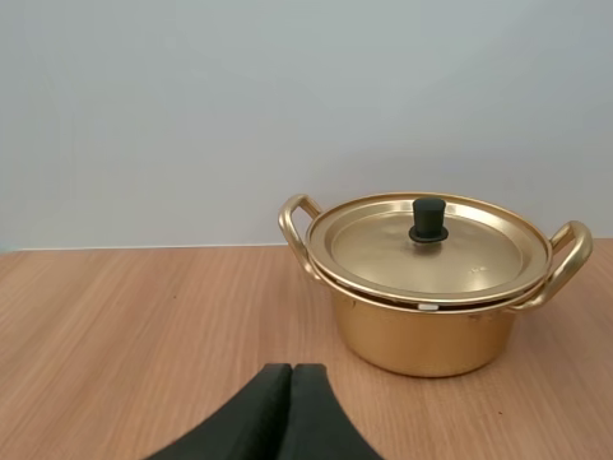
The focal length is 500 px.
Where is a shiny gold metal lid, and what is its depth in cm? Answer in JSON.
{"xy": [436, 249], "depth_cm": 33.5}
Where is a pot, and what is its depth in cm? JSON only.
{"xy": [431, 274], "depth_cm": 30.9}
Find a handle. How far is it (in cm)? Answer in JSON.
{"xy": [315, 210], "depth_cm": 39.2}
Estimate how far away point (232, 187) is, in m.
0.47
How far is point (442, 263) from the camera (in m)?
0.32
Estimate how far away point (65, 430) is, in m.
0.30
